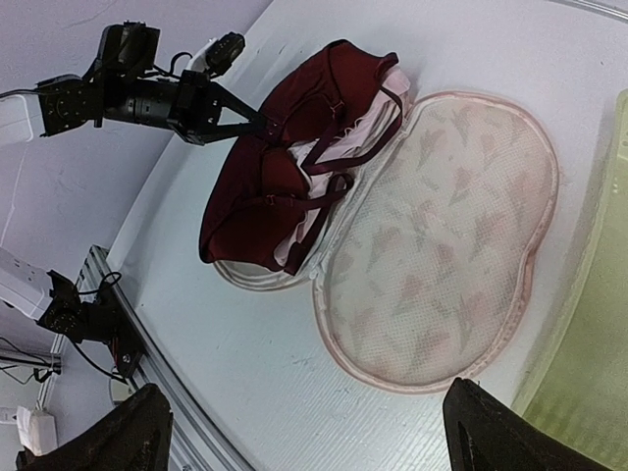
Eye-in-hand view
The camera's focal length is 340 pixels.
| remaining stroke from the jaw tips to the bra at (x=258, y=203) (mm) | 284 |
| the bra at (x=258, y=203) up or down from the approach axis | down |
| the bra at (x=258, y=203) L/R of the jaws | left |
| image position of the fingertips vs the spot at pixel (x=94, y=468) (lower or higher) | higher |
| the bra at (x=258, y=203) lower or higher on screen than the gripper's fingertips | higher |
